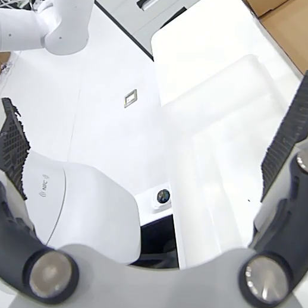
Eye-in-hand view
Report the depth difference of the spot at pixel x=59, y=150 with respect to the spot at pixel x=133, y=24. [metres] About 1.52 meters.
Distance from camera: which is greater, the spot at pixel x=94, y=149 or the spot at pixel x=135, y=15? The spot at pixel x=94, y=149.
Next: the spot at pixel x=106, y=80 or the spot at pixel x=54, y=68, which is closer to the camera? The spot at pixel x=106, y=80.
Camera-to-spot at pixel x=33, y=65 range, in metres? About 4.58 meters.
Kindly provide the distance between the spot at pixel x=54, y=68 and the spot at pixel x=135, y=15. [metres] About 3.13 meters.
